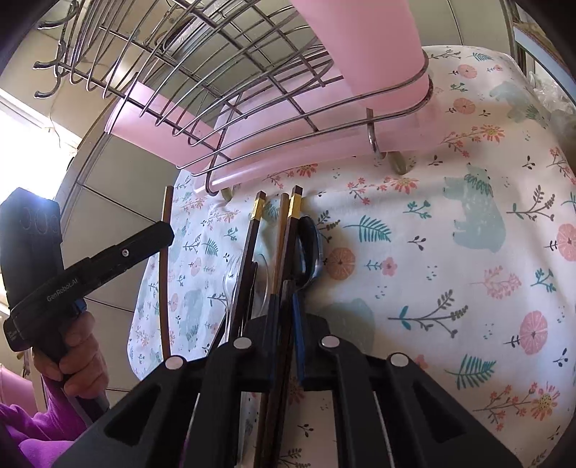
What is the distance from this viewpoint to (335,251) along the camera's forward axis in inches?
5.74

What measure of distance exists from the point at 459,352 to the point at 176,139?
0.27 m

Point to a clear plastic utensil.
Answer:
(230,273)

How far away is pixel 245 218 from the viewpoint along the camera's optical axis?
0.21 metres

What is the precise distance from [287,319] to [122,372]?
36.35 inches

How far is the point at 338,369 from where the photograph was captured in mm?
67

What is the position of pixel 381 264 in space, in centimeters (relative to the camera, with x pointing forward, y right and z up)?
(12.4, 5.6, -1.1)

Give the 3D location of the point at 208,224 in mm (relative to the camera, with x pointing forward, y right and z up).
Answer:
(241, -88, 24)

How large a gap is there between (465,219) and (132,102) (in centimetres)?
24.2

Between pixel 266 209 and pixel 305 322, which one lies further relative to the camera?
pixel 266 209

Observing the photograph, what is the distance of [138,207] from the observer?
0.69m

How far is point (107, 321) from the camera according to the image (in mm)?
576

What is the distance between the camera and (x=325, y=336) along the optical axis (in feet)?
0.28

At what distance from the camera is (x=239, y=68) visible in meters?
0.74

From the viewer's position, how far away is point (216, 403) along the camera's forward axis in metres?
0.05

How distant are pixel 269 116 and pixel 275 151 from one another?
5.3 centimetres

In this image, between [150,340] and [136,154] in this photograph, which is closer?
[150,340]

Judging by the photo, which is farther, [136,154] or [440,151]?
[136,154]

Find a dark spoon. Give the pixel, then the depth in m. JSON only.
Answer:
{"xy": [308, 245], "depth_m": 0.149}
